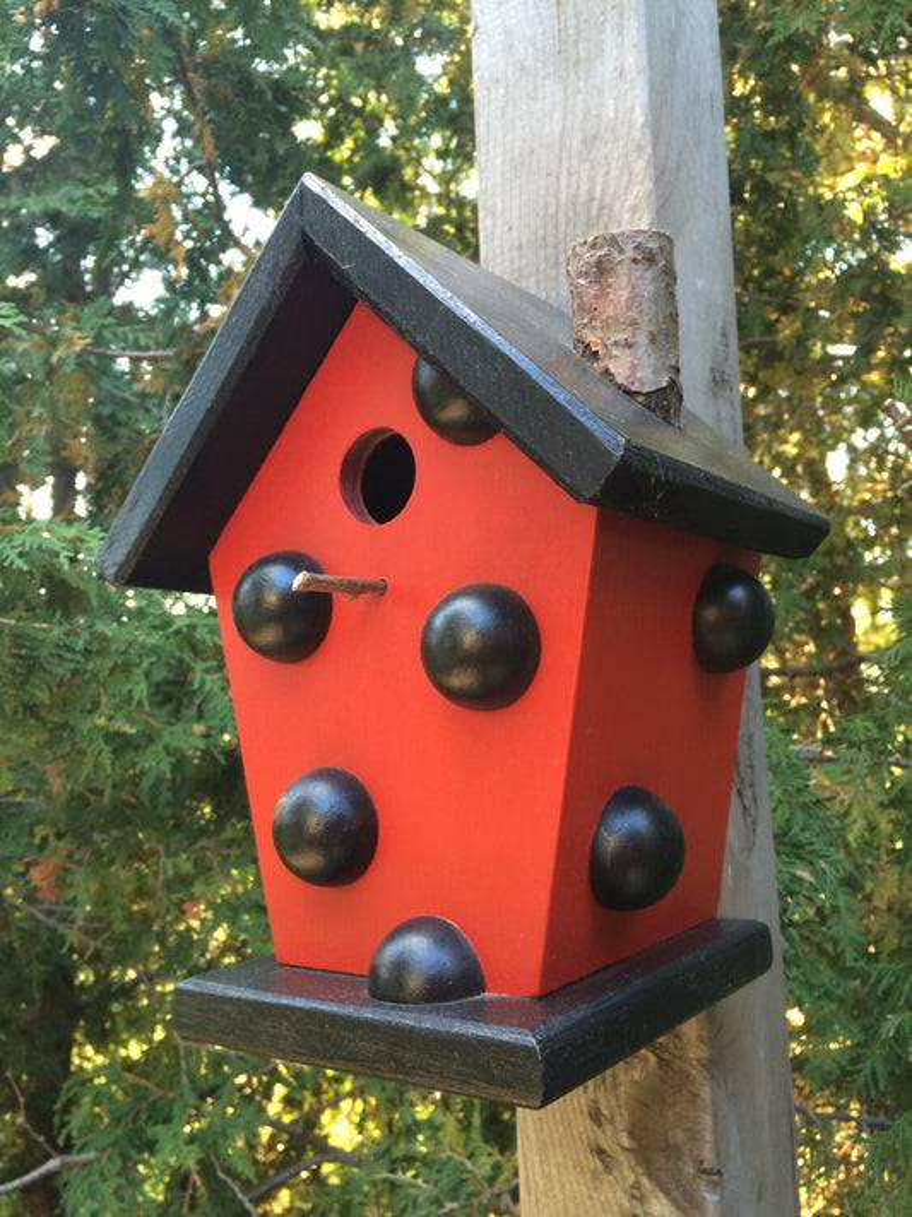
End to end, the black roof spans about 8.6 inches.
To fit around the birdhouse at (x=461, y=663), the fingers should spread 8.0 inches.
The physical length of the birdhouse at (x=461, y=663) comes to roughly 12.2 inches.
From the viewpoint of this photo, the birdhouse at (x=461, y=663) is 21.6 inches away.
